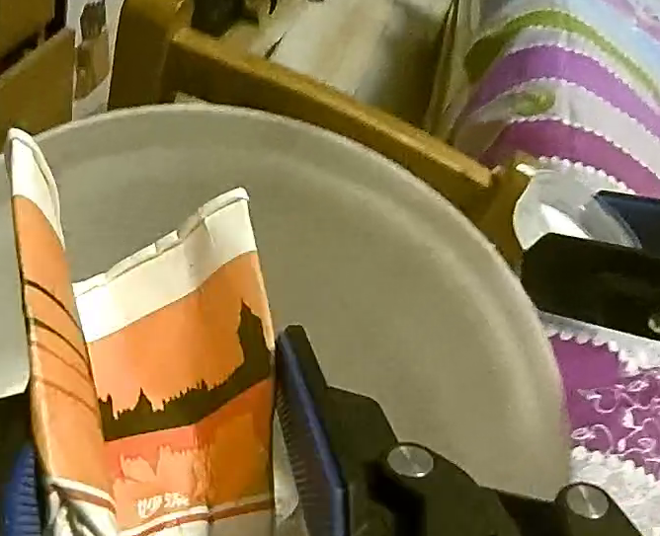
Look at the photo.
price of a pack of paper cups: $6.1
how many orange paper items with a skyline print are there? just one
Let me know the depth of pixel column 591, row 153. 37.2 centimetres
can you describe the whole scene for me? a black gripper with blue pads is by a crumpled orange and white paper item printed with a dark skyline, above a round pale grey surface. behind it there's a wooden frame that looks like part of a chair. on the right there's a purple, white and green patterned cloth with a clear plastic container and another dark gripper-like part.
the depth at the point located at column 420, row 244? 24.6 centimetres
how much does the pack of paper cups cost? the pack of paper cups costs $6.1.
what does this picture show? a robot gripper with blue pads around a crumpled orange and white paper item, over a round pale surface.
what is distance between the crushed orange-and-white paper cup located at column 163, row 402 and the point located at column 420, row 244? 15.5 centimetres
